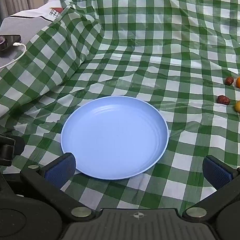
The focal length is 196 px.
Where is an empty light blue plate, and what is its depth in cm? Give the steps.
Location: (115, 138)
Edges: (60, 138), (168, 138)
Span in pixels = 168 - 60 = 108 px
True span ~ 19.8 cm
Depth = focal length * true span / span in pixels = 196 * 19.8 / 108 = 35.9 cm
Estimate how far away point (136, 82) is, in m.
0.496
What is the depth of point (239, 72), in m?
0.524
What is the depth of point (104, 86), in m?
0.483
